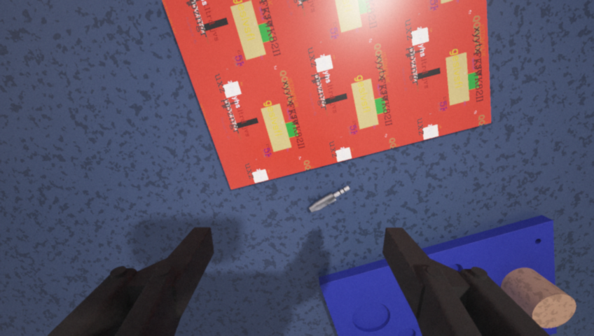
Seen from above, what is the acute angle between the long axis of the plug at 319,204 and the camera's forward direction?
Approximately 60 degrees
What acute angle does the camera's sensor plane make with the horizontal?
Approximately 16 degrees
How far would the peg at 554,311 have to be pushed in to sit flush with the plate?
Approximately 3 cm
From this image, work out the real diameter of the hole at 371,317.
Approximately 4 cm
